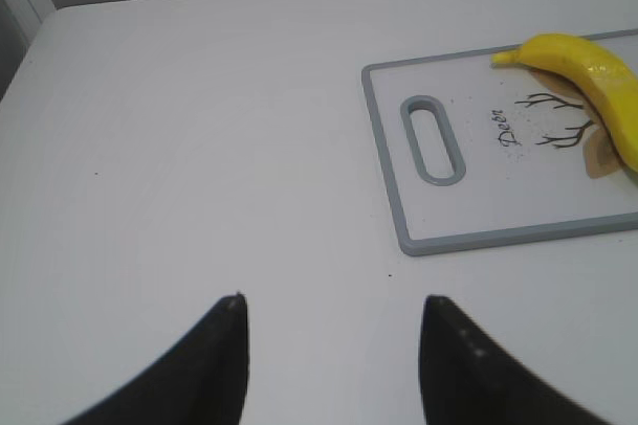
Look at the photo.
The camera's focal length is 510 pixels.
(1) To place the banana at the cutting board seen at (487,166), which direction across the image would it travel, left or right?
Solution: left
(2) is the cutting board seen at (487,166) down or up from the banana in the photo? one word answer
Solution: down
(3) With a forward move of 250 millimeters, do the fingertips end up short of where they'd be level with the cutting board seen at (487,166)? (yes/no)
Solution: yes
